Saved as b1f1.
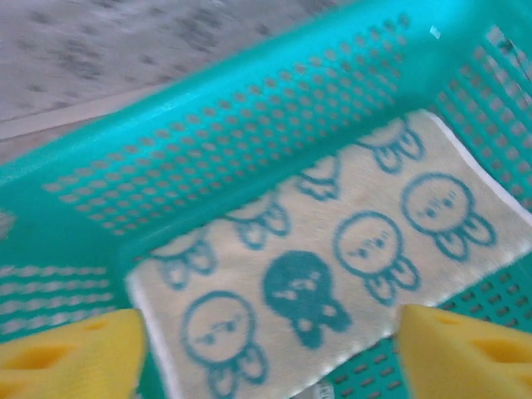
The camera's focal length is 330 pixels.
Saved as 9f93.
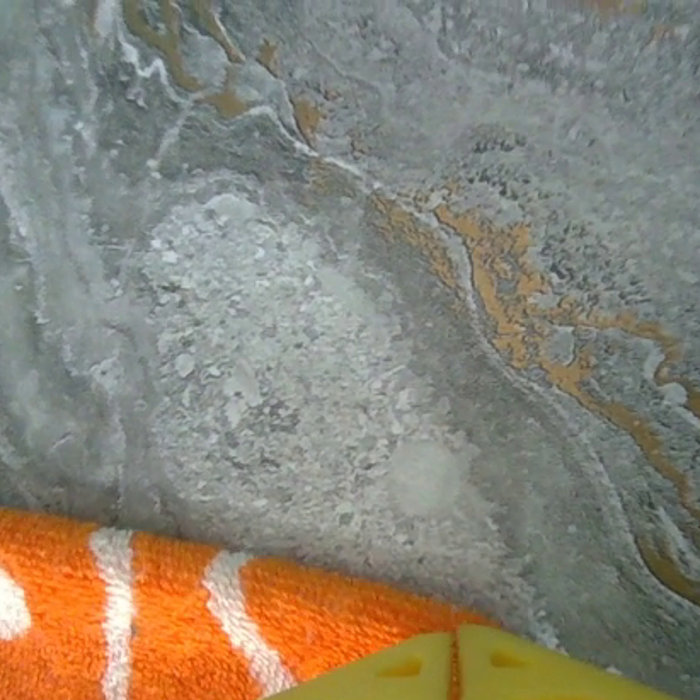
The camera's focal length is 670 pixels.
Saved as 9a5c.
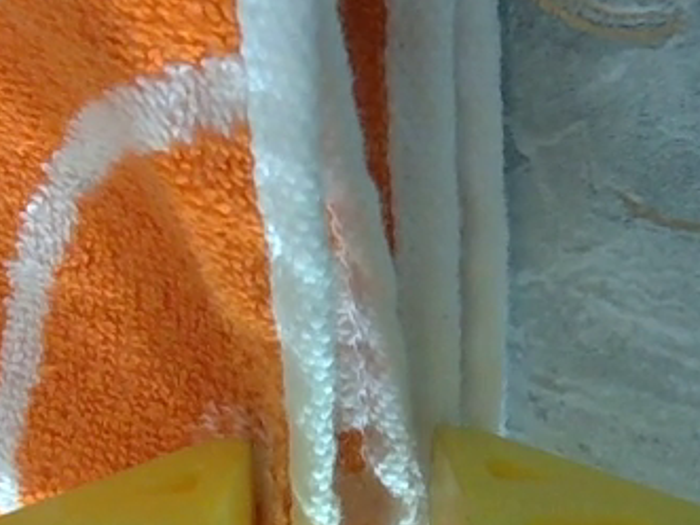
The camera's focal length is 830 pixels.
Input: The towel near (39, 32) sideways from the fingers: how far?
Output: 32 millimeters to the left
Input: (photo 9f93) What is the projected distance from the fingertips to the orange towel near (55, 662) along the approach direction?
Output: 21 millimeters
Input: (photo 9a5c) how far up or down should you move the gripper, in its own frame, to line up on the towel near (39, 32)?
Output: 47 millimeters up
